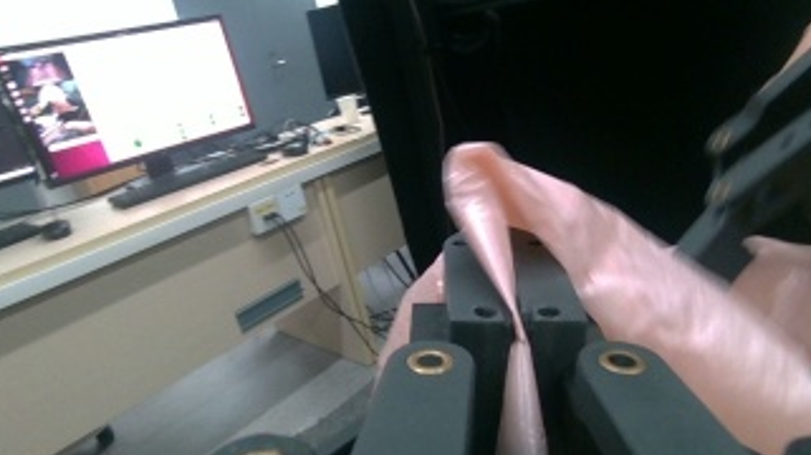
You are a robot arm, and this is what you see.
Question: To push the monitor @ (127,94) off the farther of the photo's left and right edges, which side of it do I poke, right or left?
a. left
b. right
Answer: a

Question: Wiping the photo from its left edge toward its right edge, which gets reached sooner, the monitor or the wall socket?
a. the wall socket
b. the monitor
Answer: b

